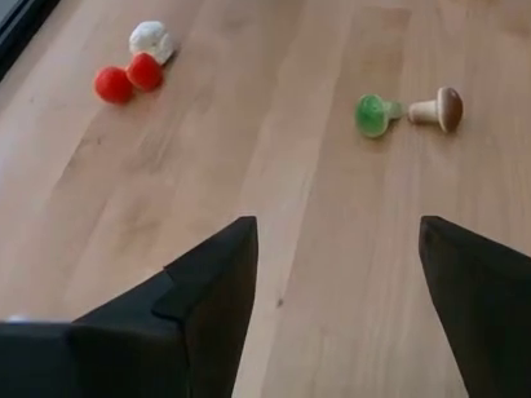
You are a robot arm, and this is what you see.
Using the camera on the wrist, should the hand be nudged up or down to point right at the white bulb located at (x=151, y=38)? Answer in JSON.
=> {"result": "up"}
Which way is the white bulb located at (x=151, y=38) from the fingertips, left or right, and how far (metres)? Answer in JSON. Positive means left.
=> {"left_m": 0.136}
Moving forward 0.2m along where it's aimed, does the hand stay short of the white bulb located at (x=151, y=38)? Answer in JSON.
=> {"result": true}
